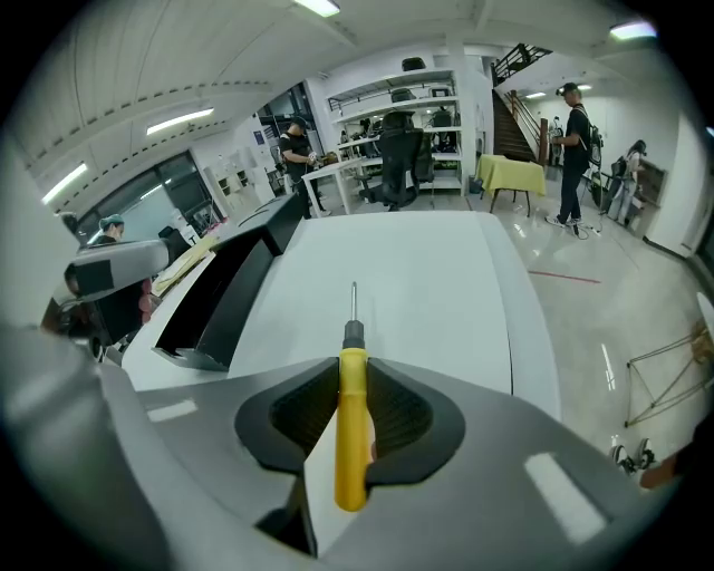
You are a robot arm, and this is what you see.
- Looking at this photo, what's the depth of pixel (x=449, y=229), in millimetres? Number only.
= 250
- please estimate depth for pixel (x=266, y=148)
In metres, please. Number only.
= 4.156
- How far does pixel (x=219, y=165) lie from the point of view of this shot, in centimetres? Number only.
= 295.9
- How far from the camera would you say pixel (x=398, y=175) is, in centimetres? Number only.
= 138.0
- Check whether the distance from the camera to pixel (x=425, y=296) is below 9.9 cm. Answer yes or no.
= No
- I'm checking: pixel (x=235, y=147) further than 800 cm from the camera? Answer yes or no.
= No
